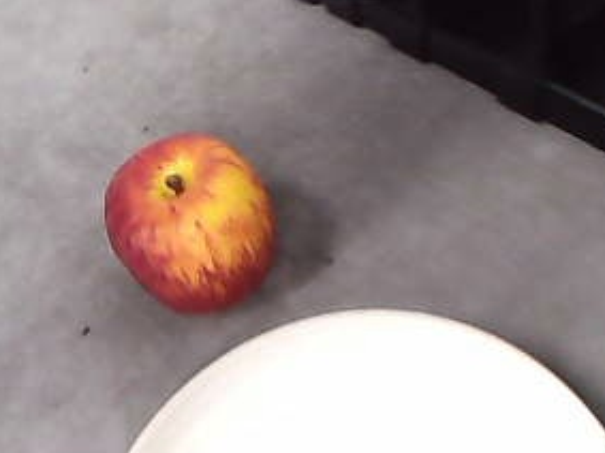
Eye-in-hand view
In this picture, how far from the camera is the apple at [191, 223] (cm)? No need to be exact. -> 39 cm.
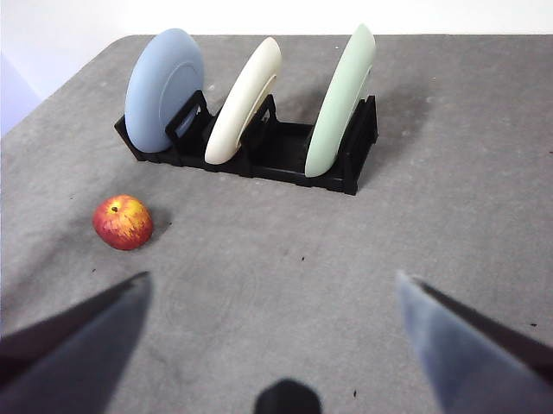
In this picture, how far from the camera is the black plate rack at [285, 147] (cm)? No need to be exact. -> 61 cm.
